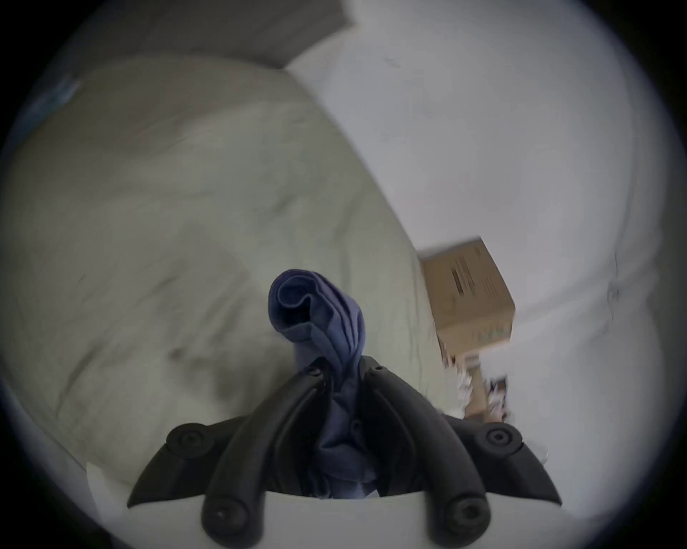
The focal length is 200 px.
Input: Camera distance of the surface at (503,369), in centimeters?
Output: I'd say 227.0 cm.
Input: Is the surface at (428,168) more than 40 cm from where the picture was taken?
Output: yes
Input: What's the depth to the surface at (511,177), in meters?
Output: The surface at (511,177) sits about 0.864 m away.
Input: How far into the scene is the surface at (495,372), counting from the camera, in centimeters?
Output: Looks like 232.4 cm.
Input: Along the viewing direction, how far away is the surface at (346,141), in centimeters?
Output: It's about 88.2 cm away.
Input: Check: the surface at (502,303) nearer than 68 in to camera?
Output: yes
